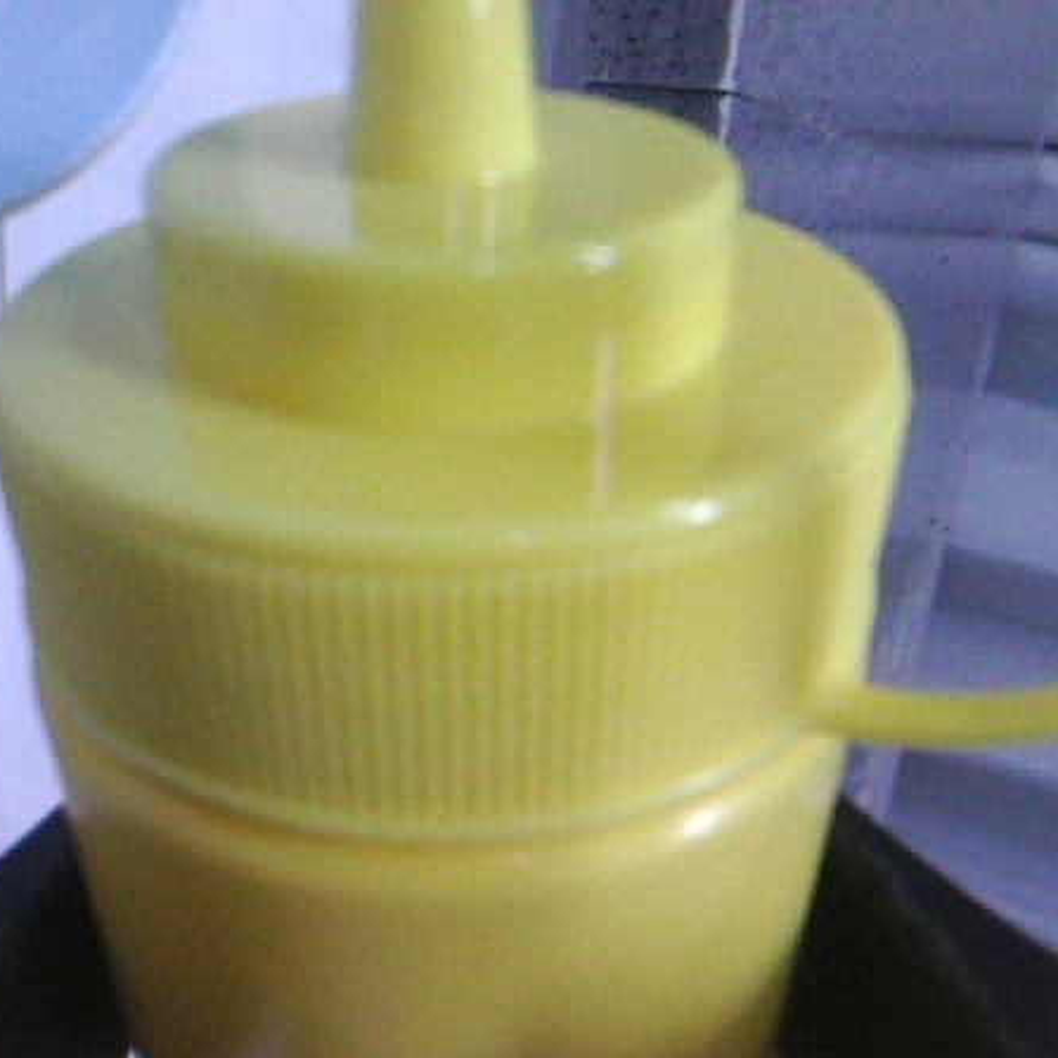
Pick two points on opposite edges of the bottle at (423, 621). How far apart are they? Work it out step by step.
Actual size ~ 7.6 cm
Opposite edges: (42, 279), (792, 953)
Size in the image = sqrt((792 - 42)**2 + (953 - 279)**2) = 1008 px
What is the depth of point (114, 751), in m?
0.073
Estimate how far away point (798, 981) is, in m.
0.106
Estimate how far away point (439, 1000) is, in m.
0.074
